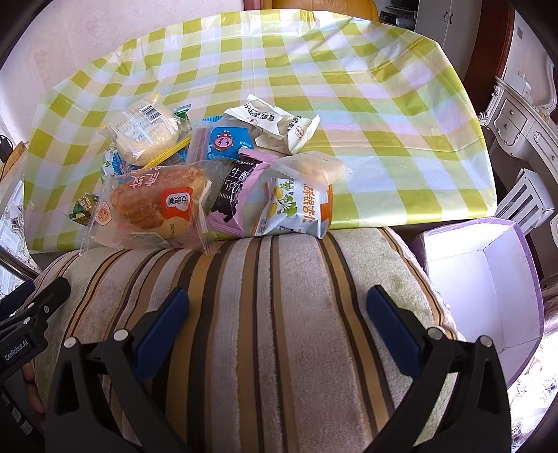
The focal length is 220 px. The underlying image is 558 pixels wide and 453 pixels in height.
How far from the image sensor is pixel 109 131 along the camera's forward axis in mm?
153

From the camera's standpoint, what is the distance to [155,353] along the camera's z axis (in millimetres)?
64

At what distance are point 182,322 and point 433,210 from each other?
253mm

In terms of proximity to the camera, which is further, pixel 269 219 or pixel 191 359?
pixel 269 219

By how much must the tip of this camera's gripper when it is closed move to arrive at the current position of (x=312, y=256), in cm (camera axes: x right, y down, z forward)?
(2.1, -1.9, 0.7)

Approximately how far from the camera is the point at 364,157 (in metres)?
0.232

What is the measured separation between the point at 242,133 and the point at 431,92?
1.171 feet

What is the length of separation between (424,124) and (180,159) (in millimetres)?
378

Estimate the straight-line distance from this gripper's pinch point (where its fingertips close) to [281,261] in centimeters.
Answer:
1.7

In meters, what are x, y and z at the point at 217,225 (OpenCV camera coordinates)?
(-0.054, -0.003, 0.185)

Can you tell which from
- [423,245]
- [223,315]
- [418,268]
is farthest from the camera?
[423,245]

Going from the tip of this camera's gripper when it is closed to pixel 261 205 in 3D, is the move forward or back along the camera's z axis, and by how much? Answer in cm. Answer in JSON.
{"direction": "forward", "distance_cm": 6.8}

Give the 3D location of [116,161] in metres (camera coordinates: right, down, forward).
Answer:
(-0.197, -0.083, 0.197)

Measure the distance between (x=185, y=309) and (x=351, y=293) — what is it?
90mm

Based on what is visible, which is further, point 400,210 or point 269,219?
point 400,210

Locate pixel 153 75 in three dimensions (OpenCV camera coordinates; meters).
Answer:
(-0.331, -0.411, 0.389)

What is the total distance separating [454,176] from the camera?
0.728 ft

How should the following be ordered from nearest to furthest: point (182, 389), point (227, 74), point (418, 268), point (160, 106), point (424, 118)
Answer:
1. point (182, 389)
2. point (418, 268)
3. point (160, 106)
4. point (424, 118)
5. point (227, 74)

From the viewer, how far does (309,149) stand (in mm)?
239

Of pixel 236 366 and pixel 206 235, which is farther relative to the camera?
pixel 206 235

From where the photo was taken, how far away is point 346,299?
10.7 cm

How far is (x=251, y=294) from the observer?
11.1cm

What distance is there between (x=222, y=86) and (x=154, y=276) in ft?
1.301

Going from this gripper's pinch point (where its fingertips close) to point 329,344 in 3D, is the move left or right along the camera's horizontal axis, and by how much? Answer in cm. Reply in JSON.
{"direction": "right", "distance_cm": 2.2}

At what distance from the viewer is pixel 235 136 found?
0.656 feet

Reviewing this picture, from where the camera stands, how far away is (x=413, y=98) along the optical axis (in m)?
0.286

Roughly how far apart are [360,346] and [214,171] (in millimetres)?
168
